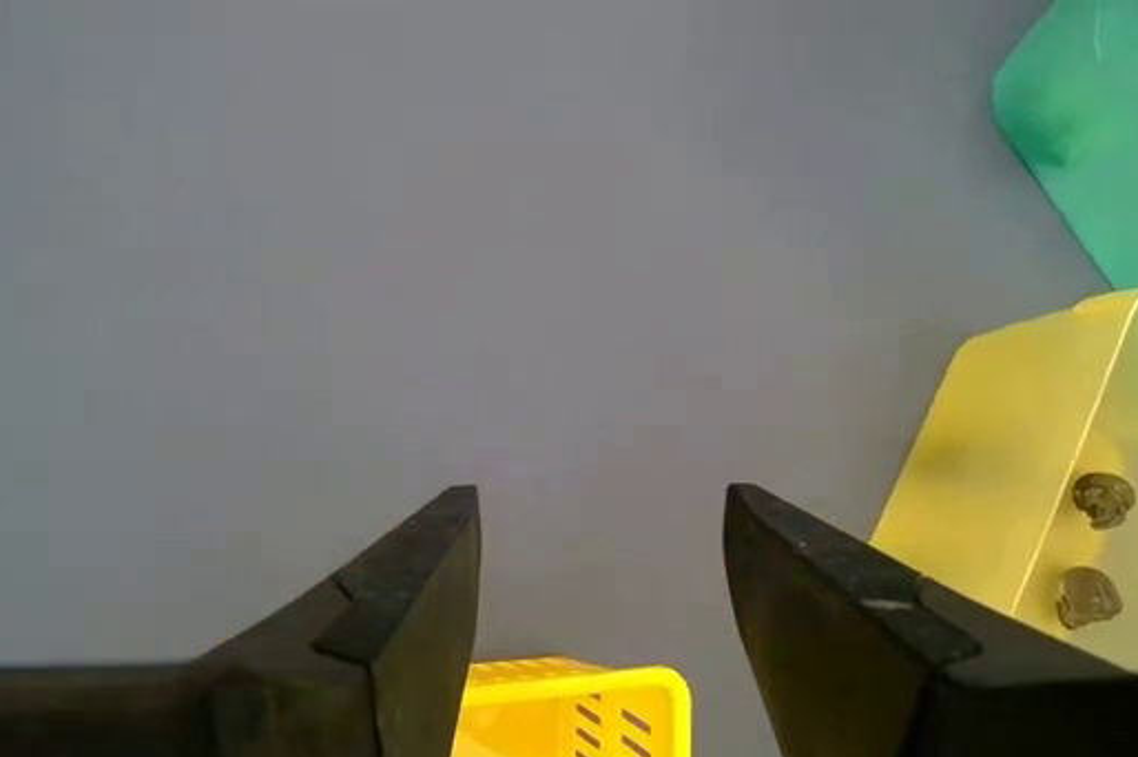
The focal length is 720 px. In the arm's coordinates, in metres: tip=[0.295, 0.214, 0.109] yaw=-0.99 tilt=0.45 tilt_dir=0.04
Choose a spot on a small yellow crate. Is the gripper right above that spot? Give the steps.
Small yellow crate: pixel (572, 729)
Where the gripper would land: (486, 462)
Error right in the image ≈ 0.026 m
Error up in the image ≈ -0.081 m
Image right, in the arm's axes = (cos(yaw), sin(yaw)) = (cos(-0.99), sin(-0.99)) = (0.549, -0.836)
Image up, in the arm's axes = (-sin(yaw), cos(yaw)) = (0.836, 0.549)
Move = error right × image right + error up × image up = 0.026 × (0.549, -0.836) + (-0.081) × (0.836, 0.549) = (-0.053, -0.066) m
Goal = tip + move = (0.295, 0.214) + (-0.053, -0.066) = (0.242, 0.148) m
Length of the move = √((-0.053)² + (-0.066)²) = 0.085 m
Lined up (within 0.02 m)? 0.085 ≥ 0.02, so no
